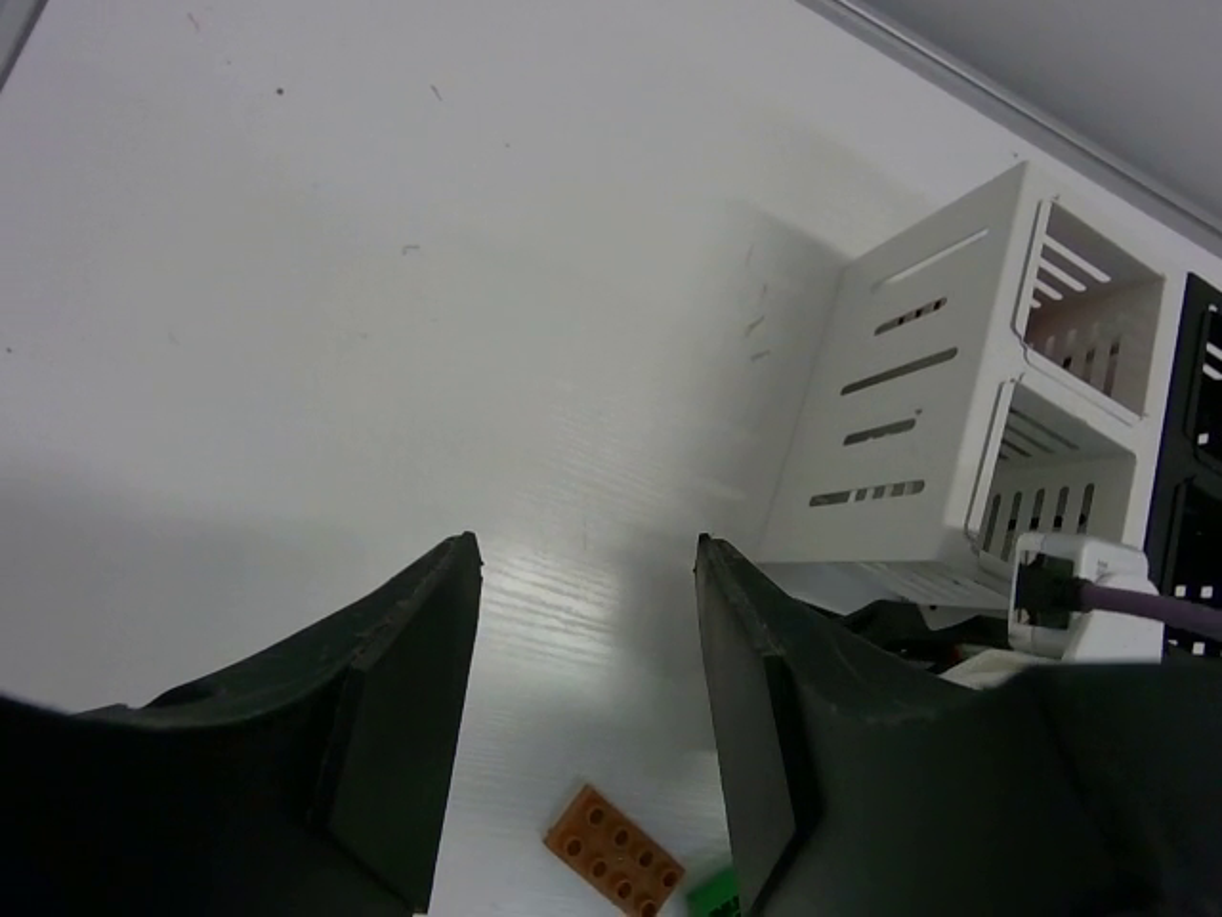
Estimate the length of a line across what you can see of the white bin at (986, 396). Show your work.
Physical size ~ 16.4 cm
Opposite edges: (822, 344), (1160, 433)
Size in the image = sqrt((1160 - 822)**2 + (433 - 344)**2) = 350 px
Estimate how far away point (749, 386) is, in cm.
40.9
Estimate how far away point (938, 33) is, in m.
0.51
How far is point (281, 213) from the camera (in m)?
0.33
